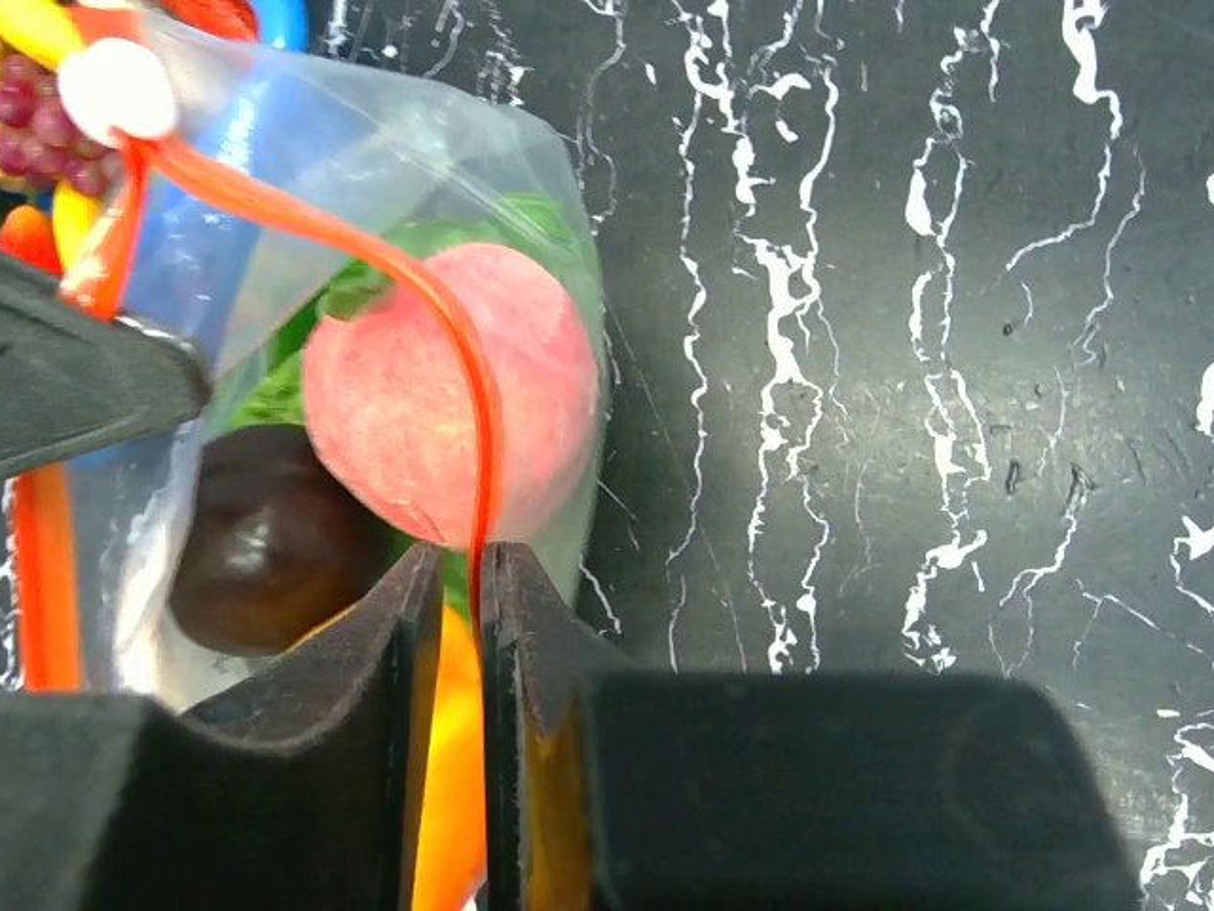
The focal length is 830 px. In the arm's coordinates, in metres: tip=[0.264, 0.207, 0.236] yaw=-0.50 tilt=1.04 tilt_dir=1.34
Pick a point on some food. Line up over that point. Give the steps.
Food: at (289, 549)
Going straight down, the gripper lands at: (692, 552)
Gap right in the image ≈ -0.058 m
Gap up in the image ≈ 0.002 m
Image right, in the arm's axes = (cos(yaw), sin(yaw)) = (cos(-0.50), sin(-0.50)) = (0.878, -0.479)
Image up, in the arm's axes = (-sin(yaw), cos(yaw)) = (0.479, 0.878)
Move = gap right × image right + gap up × image up = -0.058 × (0.878, -0.479) + 0.002 × (0.479, 0.878) = (-0.050, 0.030) m
Goal = tip + move = (0.264, 0.207) + (-0.050, 0.030) = (0.214, 0.237) m
Length of the move = √((-0.050)² + 0.030²) = 0.058 m
Lined up before moving (within 0.02 m)? 0.058 ≥ 0.02, so no
